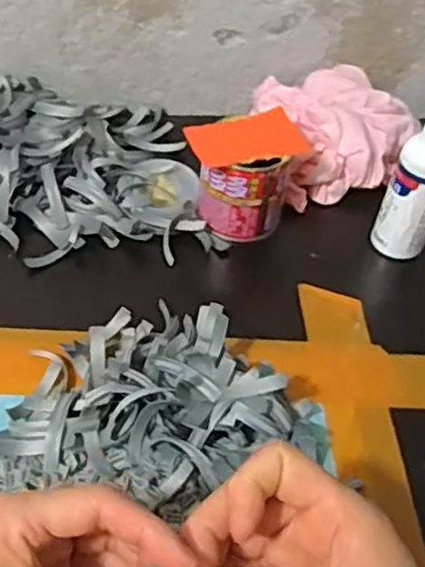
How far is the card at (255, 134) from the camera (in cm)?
49.9
